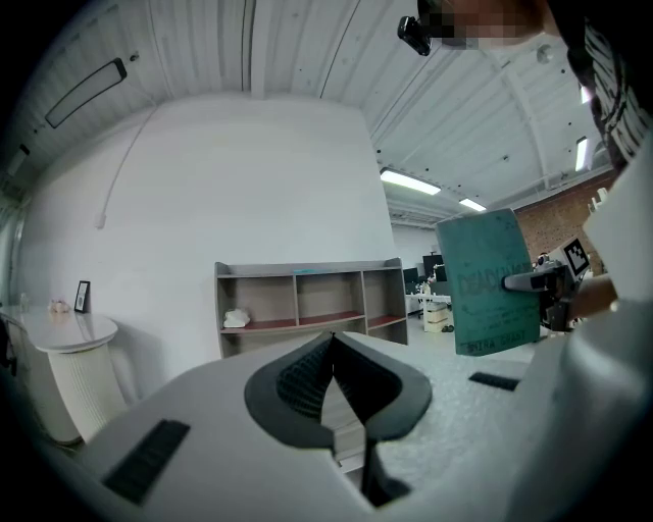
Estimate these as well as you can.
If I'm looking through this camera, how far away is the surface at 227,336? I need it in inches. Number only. 20.9
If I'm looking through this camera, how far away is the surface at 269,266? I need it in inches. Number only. 27.3
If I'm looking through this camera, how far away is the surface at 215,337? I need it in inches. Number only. 22.1
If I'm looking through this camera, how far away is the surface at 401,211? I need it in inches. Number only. 145.3
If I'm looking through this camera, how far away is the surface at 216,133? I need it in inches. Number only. 27.9
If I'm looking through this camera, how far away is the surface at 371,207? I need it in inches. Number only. 37.7
